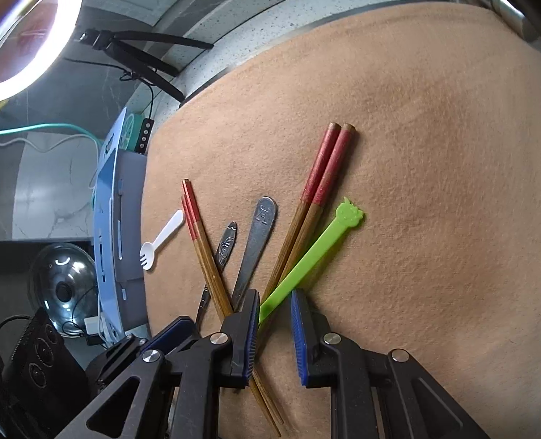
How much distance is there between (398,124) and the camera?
9.3 centimetres

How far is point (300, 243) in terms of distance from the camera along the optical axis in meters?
0.12

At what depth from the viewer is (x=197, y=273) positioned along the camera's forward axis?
185 millimetres

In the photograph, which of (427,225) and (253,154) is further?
(253,154)

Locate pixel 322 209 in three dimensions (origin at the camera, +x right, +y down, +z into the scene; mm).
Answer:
(27, -5, 115)

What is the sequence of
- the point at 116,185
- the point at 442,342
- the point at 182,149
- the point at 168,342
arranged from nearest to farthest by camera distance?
the point at 442,342
the point at 168,342
the point at 182,149
the point at 116,185

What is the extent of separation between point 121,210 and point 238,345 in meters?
0.26

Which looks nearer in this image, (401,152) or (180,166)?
(401,152)

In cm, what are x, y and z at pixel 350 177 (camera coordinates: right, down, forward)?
(4.1, -2.2, 10.9)

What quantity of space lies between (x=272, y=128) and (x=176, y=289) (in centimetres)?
17.5

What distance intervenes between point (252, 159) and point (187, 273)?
4.72 inches

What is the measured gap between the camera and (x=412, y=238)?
89 millimetres

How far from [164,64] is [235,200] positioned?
33.1 centimetres

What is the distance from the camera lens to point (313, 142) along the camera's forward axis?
124 millimetres

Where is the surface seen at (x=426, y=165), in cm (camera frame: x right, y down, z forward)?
(7.3, -2.7, 8.5)

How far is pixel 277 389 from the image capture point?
5.09 inches

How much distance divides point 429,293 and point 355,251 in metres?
0.04

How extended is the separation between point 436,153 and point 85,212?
2.263 ft

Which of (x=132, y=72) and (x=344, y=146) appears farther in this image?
(x=132, y=72)

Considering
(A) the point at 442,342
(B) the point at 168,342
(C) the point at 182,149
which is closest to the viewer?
(A) the point at 442,342

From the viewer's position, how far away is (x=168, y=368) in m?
0.06

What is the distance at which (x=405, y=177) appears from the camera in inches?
3.61

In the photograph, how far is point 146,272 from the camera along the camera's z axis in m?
0.25
